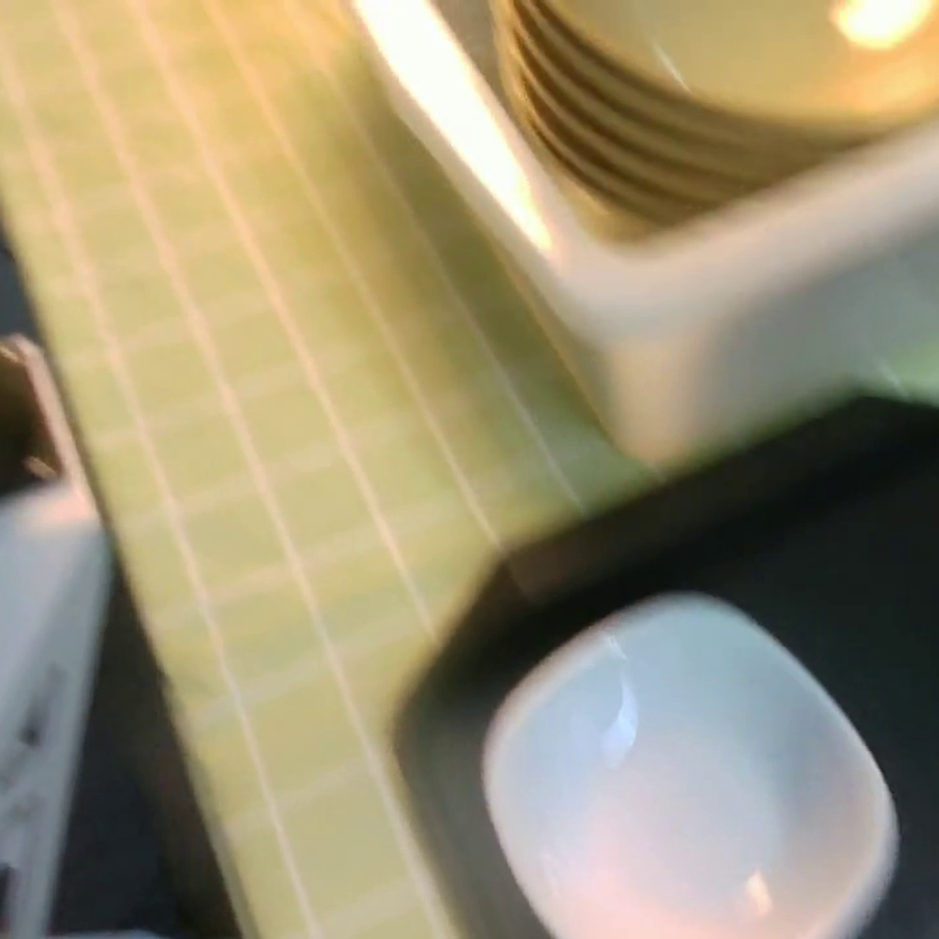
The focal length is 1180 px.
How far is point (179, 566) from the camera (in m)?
0.470
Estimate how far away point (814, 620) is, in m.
0.445
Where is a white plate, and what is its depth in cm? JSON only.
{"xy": [686, 787], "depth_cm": 42.1}
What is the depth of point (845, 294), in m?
0.437
